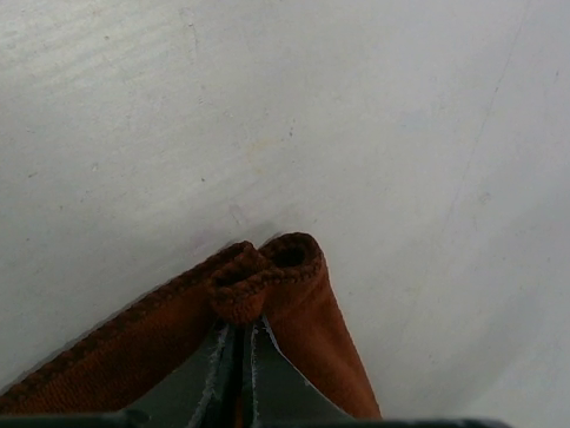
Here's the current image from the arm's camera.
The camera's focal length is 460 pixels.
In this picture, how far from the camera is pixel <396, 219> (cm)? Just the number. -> 19.3
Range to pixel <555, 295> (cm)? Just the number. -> 27.6
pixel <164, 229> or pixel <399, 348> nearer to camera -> pixel <164, 229>
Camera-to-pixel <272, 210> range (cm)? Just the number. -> 16.0
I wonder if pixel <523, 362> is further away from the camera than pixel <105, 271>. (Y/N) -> Y
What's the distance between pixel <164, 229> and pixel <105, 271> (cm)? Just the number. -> 2.1
